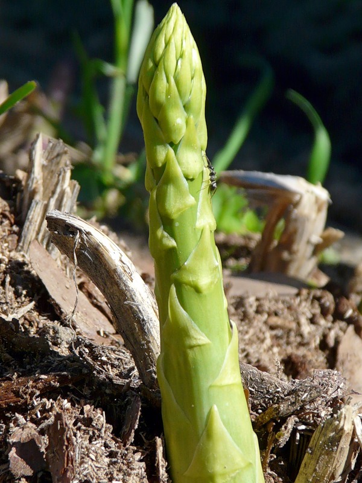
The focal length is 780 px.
Question: To grasp the blurred green leaf at (246, 115), what opening width is needed, in millimeters?
Answer: about 4 mm

Question: Camera distance of the small black ant, in millimeters?
Answer: about 128 mm

Question: How far back from the lens is the green grass blade at (90, 96), in millimeters?
Answer: about 240 mm

Question: Of the splintered wood at (295, 217) and the blurred green leaf at (246, 115), which lies nearer to the camera?
Answer: the splintered wood

